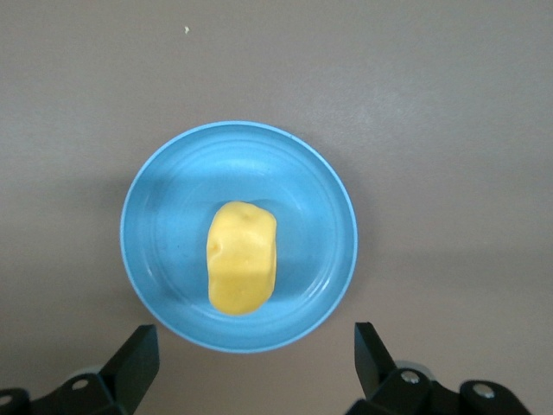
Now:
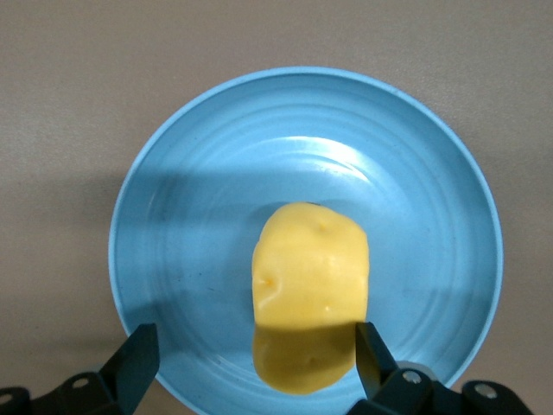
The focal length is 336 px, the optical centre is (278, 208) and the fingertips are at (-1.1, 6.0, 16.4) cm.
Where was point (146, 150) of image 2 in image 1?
[144, 167]
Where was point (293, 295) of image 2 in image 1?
[228, 254]
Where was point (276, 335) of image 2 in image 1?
[220, 277]
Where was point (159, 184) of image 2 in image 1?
[152, 188]
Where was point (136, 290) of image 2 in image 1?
[137, 257]
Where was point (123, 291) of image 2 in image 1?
[129, 258]
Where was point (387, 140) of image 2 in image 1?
[293, 162]
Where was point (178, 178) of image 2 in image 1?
[164, 184]
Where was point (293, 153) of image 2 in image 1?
[237, 169]
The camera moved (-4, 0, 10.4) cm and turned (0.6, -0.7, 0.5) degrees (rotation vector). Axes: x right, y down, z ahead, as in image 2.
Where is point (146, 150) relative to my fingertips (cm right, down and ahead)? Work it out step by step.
Same point in image 1: (144, 167)
Lens distortion: small
Corrected for the turn = (144, 167) rotated by (-0.6, 0.7, -0.5) degrees = (149, 172)
Parallax in y = 172 - 150 = 22 px
Pixels from centre = 172 - 208 = -36 px
Depth = (focal length * move down - pixels from centre * move ahead) / parallax = (336 * 0 - (-36) * 10.4) / 22 = (0 - (-374.4)) / 22 = 374.4 / 22 = 17.0 cm
Right of the camera = (x - centre x) * depth / focal length = (146 - 278) * 17.0 / 336 = -6.7 cm
Down from the camera = (y - centre y) * depth / focal length = (150 - 208) * 17.0 / 336 = -2.9 cm
Offset = (right, down, depth) - fingertips = (-6.7, -2.9, 17.0) - (-1.1, 6.0, 16.4) = (-5.6, -8.9, 0.6) cm
Between the fingers? no
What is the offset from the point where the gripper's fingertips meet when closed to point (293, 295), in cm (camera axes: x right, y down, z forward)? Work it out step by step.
Same point in image 1: (228, 254)
Lens distortion: small
Corrected for the turn = (228, 254) rotated by (-0.6, 0.7, -0.5) degrees = (233, 258)
Parallax in x = 233 - 293 = -60 px
Pixels from centre = 233 - 278 = -45 px
Depth = (focal length * move right - pixels from centre * move ahead) / parallax = (336 * (-4) - (-45) * 10.4) / (-60) = (-1344 - (-468)) / (-60) = -876 / (-60) = 14.6 cm
Right of the camera = (x - centre x) * depth / focal length = (293 - 278) * 14.6 / 336 = 0.7 cm
Down from the camera = (y - centre y) * depth / focal length = (295 - 208) * 14.6 / 336 = 3.8 cm
Offset = (right, down, depth) - fingertips = (0.7, 3.8, 14.6) - (-1.1, 6.0, 16.4) = (1.8, -2.2, -1.8) cm
Between the fingers? no
